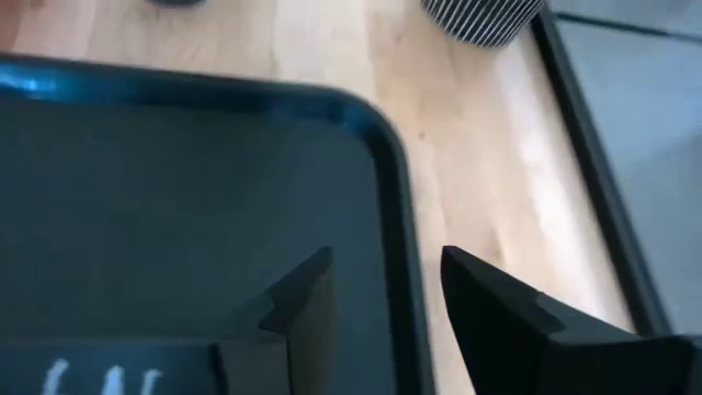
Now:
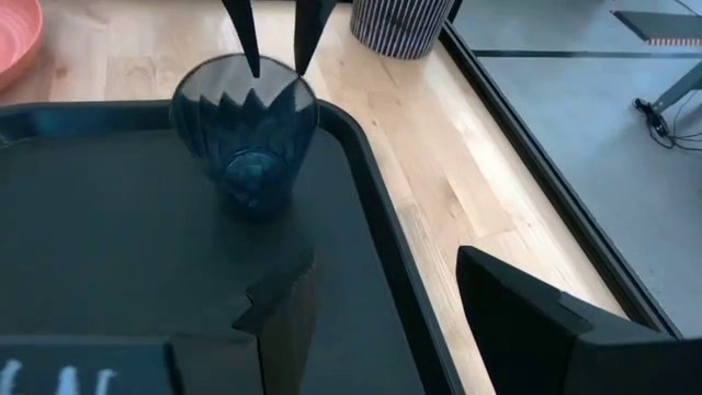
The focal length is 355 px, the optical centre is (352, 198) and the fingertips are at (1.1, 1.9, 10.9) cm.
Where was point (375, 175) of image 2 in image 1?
[405, 201]
